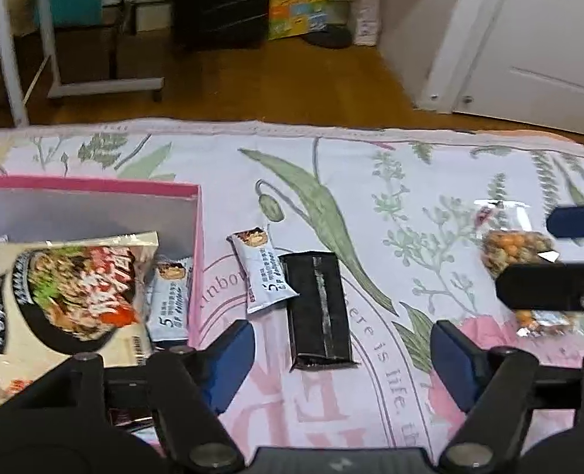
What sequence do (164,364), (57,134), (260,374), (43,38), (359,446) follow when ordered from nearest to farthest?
(164,364), (359,446), (260,374), (57,134), (43,38)

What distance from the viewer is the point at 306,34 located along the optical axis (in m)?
1.692

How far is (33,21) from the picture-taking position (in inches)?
44.24

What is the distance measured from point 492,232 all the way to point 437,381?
0.669ft

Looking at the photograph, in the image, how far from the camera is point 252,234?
43.2cm

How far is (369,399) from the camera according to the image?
14.00 inches

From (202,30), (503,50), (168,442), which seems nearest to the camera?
(168,442)

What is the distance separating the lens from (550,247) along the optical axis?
1.504ft

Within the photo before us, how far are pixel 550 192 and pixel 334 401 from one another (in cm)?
45.5

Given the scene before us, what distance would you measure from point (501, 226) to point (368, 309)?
0.735 ft

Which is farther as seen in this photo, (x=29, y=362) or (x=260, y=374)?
(x=260, y=374)

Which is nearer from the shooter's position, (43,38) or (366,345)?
(366,345)

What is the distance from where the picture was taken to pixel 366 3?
1.619 meters

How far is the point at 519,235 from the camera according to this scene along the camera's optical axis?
46.8 centimetres

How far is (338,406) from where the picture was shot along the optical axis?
0.349 metres

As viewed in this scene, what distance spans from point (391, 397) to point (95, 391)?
0.324 metres

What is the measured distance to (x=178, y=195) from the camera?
35.0cm

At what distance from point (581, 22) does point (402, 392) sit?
1541 mm

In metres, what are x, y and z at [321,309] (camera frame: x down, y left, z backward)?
(0.066, -0.026, -0.393)

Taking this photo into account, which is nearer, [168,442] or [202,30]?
[168,442]

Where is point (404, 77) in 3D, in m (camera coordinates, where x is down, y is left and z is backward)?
(-0.607, -0.418, -1.547)

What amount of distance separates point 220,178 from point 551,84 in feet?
4.900

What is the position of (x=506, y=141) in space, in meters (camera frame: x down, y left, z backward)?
(-0.155, -0.345, -0.639)
